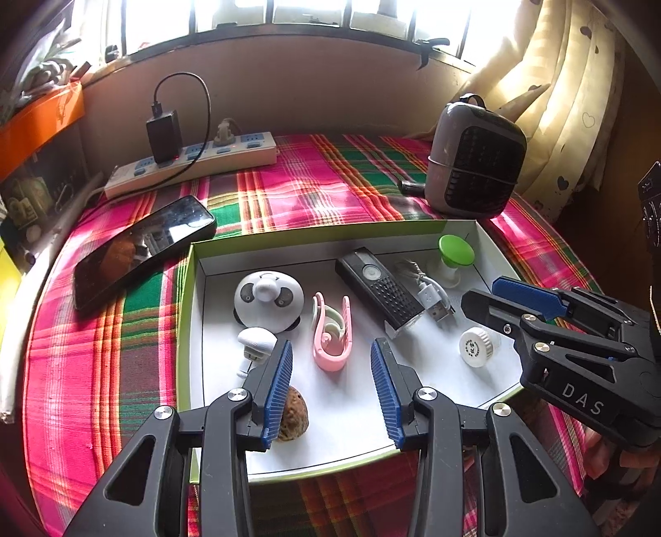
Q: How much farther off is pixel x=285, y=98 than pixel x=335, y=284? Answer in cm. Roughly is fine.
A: About 18 centimeters.
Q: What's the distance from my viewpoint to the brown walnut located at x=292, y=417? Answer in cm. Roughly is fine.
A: About 11 centimeters.
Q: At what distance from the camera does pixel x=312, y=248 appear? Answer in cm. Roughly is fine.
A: About 19 centimeters.
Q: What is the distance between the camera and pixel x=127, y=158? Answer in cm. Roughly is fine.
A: About 33 centimeters.
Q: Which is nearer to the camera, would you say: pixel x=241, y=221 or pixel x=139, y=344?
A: Pixel x=139, y=344.
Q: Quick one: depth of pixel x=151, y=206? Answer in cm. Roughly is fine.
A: About 24 centimeters.
